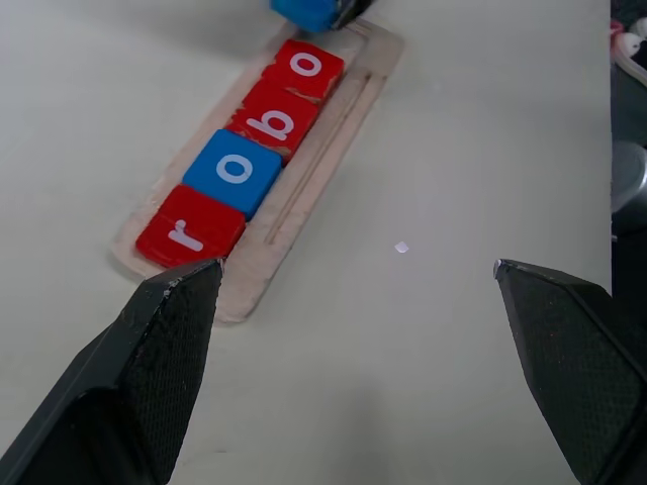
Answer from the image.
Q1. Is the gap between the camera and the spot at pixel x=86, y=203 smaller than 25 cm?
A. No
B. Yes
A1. B

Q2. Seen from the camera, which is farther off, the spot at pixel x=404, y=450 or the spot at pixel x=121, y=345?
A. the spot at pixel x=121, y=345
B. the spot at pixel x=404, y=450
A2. B

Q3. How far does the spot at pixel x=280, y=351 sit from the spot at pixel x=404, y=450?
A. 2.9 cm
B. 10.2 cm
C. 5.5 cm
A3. C

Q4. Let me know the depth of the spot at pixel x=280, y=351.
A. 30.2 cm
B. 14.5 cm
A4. B

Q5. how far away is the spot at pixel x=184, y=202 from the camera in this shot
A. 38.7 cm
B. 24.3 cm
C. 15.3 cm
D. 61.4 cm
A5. C

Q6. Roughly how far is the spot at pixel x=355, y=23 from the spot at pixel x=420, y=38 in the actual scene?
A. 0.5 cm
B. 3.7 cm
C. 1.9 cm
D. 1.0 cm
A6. B

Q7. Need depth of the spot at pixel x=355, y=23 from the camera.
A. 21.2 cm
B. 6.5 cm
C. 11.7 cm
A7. A

